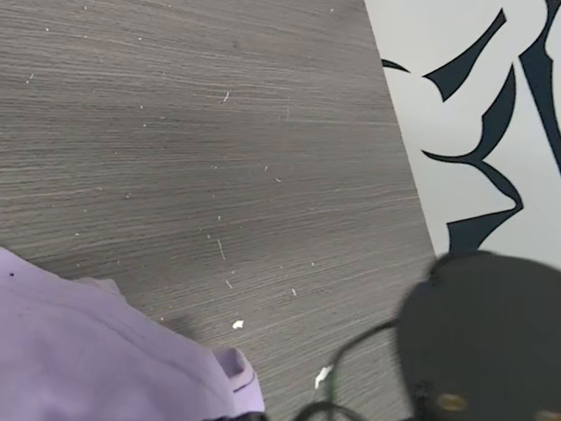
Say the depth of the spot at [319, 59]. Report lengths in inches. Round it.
25 in.

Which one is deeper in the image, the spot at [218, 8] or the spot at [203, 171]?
The spot at [218, 8].

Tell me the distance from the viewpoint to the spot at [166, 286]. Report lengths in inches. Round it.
15 in.

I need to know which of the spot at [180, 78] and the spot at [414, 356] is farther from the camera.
The spot at [180, 78].

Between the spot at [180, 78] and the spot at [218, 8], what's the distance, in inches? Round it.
4 in.

